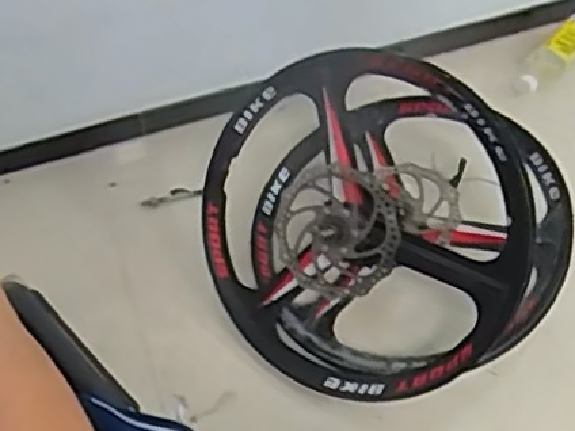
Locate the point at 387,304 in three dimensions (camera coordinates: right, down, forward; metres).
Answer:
(0.143, 0.128, 1.177)

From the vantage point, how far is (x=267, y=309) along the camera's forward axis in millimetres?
1050

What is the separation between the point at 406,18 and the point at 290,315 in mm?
592

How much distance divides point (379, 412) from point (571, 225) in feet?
1.107

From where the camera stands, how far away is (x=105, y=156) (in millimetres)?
1203

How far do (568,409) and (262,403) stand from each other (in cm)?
38.1

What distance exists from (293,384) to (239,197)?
36.8 cm

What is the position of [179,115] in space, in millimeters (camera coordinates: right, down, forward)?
(-159, -147, 1200)

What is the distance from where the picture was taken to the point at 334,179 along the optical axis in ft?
3.048

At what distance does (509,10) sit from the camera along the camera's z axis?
1.319 meters

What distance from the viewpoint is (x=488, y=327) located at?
91.1cm

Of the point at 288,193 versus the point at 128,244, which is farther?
the point at 128,244

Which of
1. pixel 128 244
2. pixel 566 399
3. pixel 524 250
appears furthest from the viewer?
pixel 128 244

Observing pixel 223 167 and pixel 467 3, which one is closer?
pixel 223 167

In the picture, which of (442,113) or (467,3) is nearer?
(442,113)

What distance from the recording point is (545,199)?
1.044 metres

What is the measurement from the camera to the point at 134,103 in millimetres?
1130

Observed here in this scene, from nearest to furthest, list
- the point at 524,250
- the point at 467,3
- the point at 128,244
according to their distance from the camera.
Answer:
the point at 524,250 < the point at 128,244 < the point at 467,3

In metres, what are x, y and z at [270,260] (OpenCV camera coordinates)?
(-0.023, 0.061, 1.093)

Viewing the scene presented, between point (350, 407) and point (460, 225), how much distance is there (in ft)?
0.882

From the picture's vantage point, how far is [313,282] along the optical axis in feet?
3.137

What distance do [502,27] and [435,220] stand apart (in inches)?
17.84

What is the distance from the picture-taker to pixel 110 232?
3.800ft
